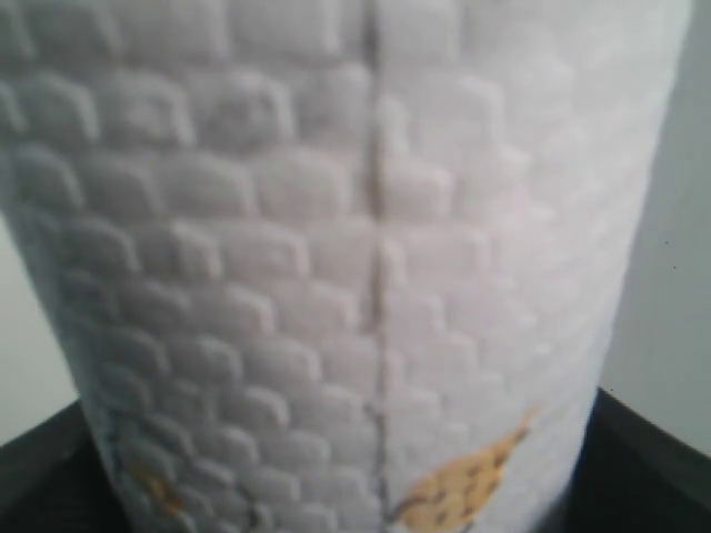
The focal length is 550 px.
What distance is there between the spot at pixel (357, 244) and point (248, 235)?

1.0 cm

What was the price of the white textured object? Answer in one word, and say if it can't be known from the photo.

Unknown

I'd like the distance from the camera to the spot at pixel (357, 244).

5.0 cm

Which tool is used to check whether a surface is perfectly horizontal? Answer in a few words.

A spirit level

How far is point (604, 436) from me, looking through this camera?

7.6 cm

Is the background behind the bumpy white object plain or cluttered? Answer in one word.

Plain

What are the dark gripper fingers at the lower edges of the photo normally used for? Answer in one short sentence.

They are used to grasp and hold objects.

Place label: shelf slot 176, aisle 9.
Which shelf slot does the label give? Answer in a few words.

Shelf slot 176

